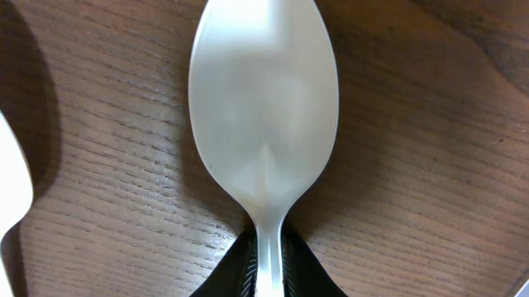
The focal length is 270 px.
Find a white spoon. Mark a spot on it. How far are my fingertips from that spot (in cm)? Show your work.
Where the fingertips would meet: pixel (263, 243), depth ≈ 9.5 cm
White spoon: pixel (254, 122), depth ≈ 7.3 cm
Ahead = object depth - fingertip depth = 7.3 - 9.5 = -2.2 cm
Right of the fingertips ≈ -0.2 cm
Down from the fingertips ≈ -4.1 cm
Total distance = √(ahead² + right² + down²) = √((-2.2)² + (-0.2)² + (-4.1)²) = 4.7 cm
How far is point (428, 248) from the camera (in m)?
0.099
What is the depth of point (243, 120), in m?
0.073
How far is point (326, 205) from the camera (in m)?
0.092
